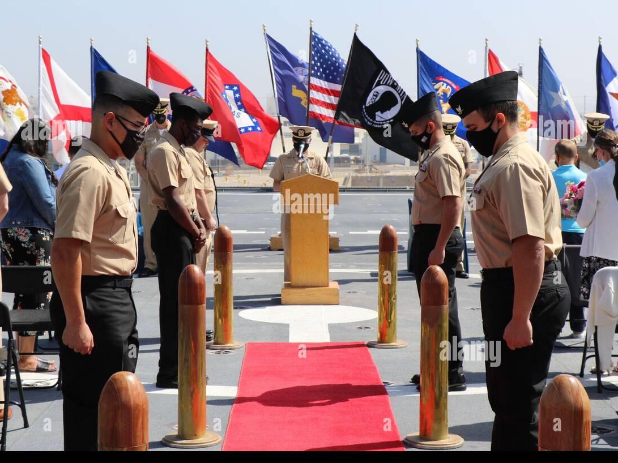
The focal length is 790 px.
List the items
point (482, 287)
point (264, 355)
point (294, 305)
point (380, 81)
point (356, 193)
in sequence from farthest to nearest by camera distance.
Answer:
point (356, 193), point (380, 81), point (294, 305), point (264, 355), point (482, 287)

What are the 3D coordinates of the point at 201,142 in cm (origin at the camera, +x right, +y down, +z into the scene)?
(-139, -115, 1019)

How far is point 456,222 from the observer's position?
21.2 feet

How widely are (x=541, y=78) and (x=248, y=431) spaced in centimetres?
1399

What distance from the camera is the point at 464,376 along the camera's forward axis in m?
7.00

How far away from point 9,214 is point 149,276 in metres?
5.84

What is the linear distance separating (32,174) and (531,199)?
474 centimetres

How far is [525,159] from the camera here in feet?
13.0

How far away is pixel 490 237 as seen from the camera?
4.14m

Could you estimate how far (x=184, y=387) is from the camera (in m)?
5.25

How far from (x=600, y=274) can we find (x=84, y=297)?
4399 millimetres

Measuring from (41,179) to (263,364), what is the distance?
2652mm

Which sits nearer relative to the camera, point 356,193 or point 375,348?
point 375,348

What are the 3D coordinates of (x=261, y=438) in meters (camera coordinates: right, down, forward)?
(-0.33, 1.43, 5.44)

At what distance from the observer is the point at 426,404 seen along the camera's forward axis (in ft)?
17.4

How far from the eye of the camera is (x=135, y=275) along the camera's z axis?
12917 mm

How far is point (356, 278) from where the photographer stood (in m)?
12.9

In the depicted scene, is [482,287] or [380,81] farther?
[380,81]

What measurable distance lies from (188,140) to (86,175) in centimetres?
294

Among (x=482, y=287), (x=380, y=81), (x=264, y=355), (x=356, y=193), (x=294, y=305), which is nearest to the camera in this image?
(x=482, y=287)

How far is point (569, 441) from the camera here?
3036 millimetres

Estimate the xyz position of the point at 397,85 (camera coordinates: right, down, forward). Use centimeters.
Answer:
(144, -237, 1285)
